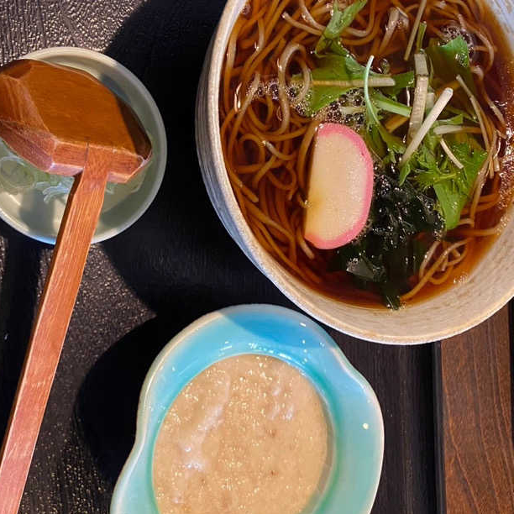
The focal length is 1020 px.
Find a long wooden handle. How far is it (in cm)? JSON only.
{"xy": [40, 364], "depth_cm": 39.5}
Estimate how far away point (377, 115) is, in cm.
42.0
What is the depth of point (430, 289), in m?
0.422
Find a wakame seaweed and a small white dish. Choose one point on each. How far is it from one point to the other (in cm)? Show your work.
Wakame seaweed: at (392, 240), depth ≈ 41.9 cm
Small white dish: at (115, 201), depth ≈ 42.2 cm
Difference in the image plane ≈ 11.4 cm
Depth difference = 42.2 - 41.9 = 0.3 cm
Straight-line distance = sqrt(difference in the image plane^2 + depth difference^2) = sqrt(11.4^2 + 0.3^2) = 11.4 cm
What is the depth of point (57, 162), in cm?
37.6
